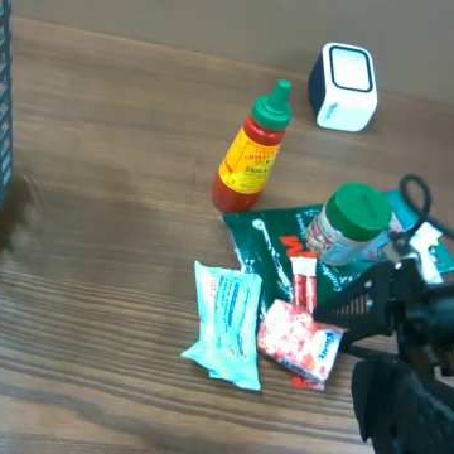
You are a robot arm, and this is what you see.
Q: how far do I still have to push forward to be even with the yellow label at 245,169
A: 0.380m
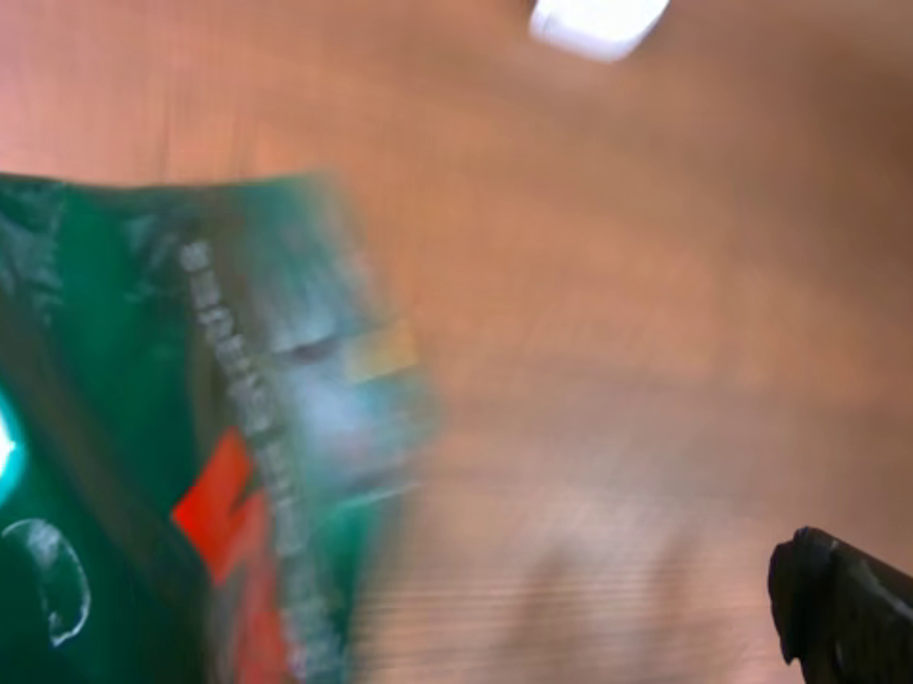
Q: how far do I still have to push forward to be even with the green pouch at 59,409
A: 0.137m
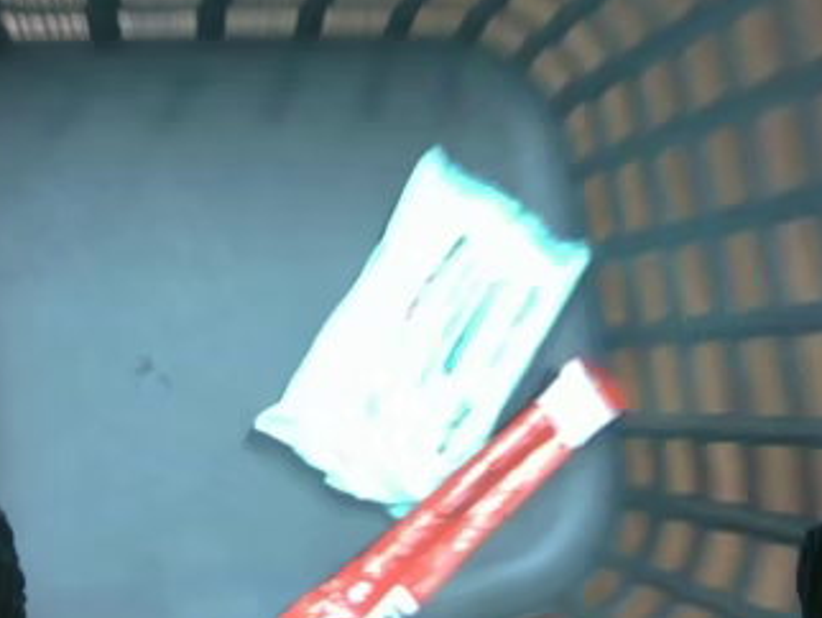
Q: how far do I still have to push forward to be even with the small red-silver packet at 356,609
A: 0.134m
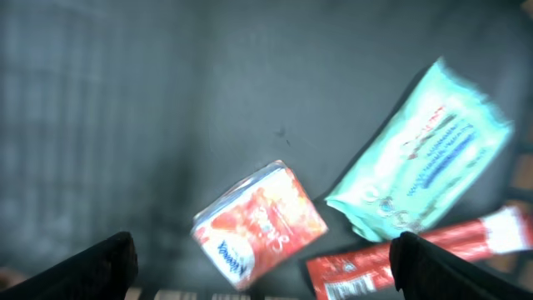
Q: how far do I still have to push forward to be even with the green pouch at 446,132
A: 0.099m
